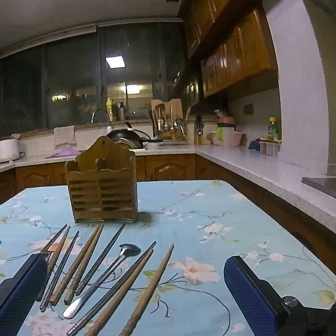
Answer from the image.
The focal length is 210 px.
> Can you see whether the wooden slatted utensil holder located at (x=102, y=188) or the spot at (x=158, y=189) is farther from the camera?
spot at (x=158, y=189)
> Could you tell me how far apart the metal spoon located at (x=103, y=279) and the spot at (x=132, y=162) really are (inches)? Digits only.
9.5
> Which of the metal spoon located at (x=103, y=279) and the spot at (x=215, y=221) is the camera farther from?
spot at (x=215, y=221)
> please estimate depth for the spot at (x=27, y=324)
Use inches. Digits only.
5.7
> How far from the camera would you say the spot at (x=49, y=182) is (inches)? Digits only.
56.7
> What is the depth value of the spot at (x=36, y=140) (inches)? Digits only.
75.0
> Compute the norm of the vector from the spot at (x=211, y=35) to the wooden slatted utensil holder located at (x=102, y=188). Use inches. Digits only.
59.4
